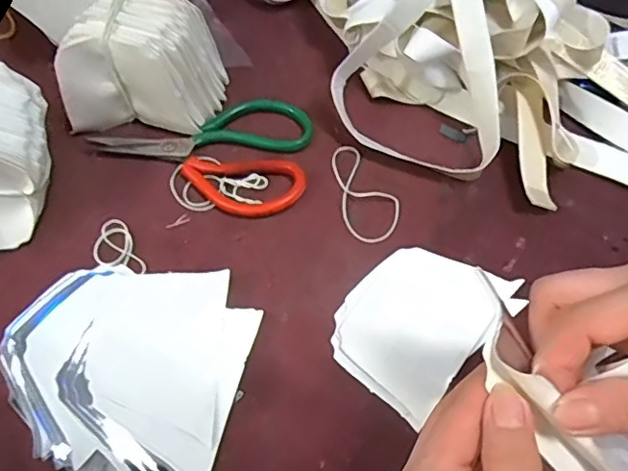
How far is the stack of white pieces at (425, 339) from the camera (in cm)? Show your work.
Opposite edges: (467, 264), (368, 390)
True span ≈ 11.7 cm
Apparent span = √((467 − 368)² + (390 − 264)²) = 160 px
Focal length ≈ 560 px
Distance = focal length × true span ÷ apparent span = 560 × 11.7 ÷ 160 = 41.0 cm
